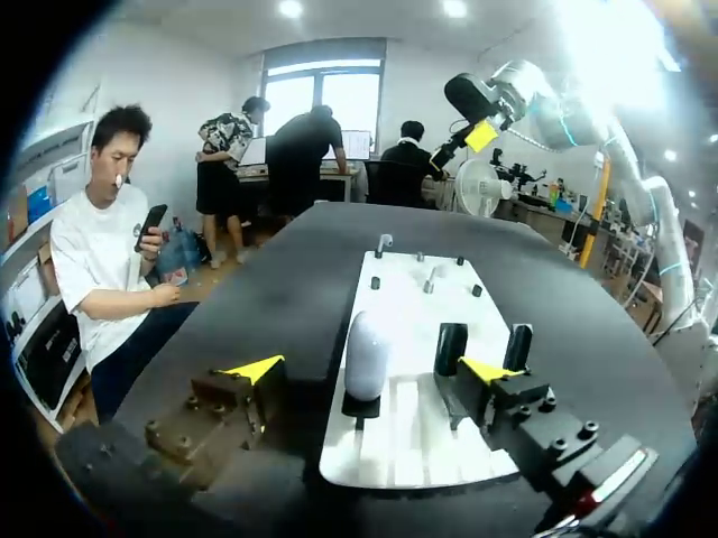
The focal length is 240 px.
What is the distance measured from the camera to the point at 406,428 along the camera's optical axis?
0.121 metres

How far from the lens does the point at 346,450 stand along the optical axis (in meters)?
0.107

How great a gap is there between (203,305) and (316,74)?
330.8cm

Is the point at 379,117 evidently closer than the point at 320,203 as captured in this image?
No

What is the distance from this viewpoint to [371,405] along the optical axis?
0.375ft

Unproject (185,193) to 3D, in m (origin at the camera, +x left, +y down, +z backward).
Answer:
(1.996, -0.879, -1.873)

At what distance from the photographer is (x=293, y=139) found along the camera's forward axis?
1420mm

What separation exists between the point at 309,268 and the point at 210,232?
1915 mm

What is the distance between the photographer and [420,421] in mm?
125

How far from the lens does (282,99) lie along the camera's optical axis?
92.70 inches

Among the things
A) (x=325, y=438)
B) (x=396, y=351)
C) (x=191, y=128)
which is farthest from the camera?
(x=191, y=128)

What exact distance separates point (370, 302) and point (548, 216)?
65.42 inches

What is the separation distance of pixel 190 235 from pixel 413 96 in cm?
277.1

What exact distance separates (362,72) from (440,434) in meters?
3.303

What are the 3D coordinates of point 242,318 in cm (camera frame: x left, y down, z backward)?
(12.8, 4.5, -21.2)

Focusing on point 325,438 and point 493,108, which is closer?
point 325,438

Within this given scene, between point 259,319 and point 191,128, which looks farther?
point 191,128

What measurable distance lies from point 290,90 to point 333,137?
181.4 centimetres

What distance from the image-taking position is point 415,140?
5.583ft

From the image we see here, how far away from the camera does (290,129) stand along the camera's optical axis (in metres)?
1.404

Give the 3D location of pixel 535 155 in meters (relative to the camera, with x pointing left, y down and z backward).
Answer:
(-2.119, -1.521, -2.175)

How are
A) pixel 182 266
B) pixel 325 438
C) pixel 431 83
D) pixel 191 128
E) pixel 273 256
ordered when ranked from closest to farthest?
pixel 325 438, pixel 273 256, pixel 182 266, pixel 191 128, pixel 431 83

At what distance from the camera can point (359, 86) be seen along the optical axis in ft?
7.380
